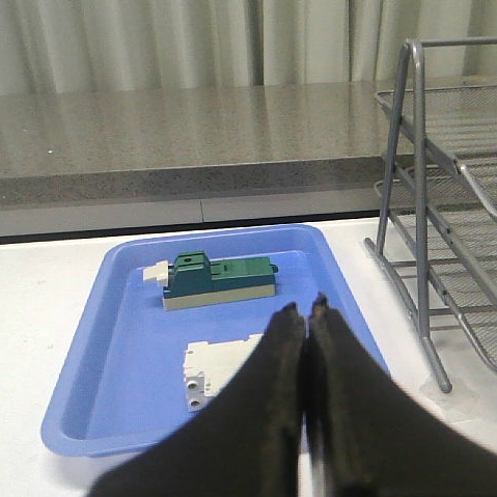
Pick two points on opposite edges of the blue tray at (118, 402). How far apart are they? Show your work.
Physical size ≈ 27.5 cm
Edge pixels: (62, 369), (343, 277)
Apparent size = √((343 - 62)² + (369 - 277)²) = 296 px
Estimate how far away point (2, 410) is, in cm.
42.5
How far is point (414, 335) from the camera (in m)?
0.498
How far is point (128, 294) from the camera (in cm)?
57.3
